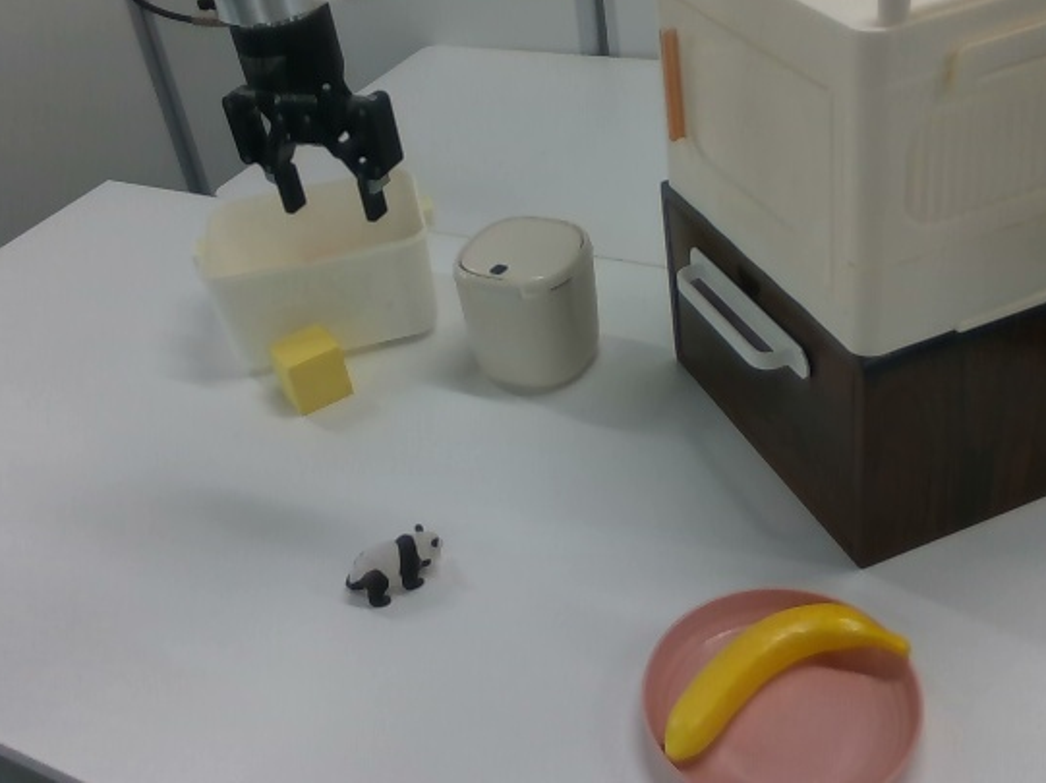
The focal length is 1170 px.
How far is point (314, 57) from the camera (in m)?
0.85
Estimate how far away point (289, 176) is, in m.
0.95
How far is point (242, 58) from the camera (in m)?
0.86
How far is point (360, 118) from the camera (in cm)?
87.1
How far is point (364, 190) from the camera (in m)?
0.91
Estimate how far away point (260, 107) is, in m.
0.91
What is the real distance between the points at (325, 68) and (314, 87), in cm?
1.9
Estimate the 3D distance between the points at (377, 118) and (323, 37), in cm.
7.0
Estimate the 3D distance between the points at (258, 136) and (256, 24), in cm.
13.3
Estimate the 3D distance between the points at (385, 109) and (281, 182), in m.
0.12
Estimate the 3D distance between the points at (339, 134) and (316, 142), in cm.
2.0
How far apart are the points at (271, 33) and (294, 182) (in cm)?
15.2
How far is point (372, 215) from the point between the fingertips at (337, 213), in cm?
4.5
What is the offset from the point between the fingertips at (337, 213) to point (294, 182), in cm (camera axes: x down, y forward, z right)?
-2.6, 0.8, -3.6
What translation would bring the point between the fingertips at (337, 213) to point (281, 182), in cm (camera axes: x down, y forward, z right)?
-2.4, -0.8, -4.4
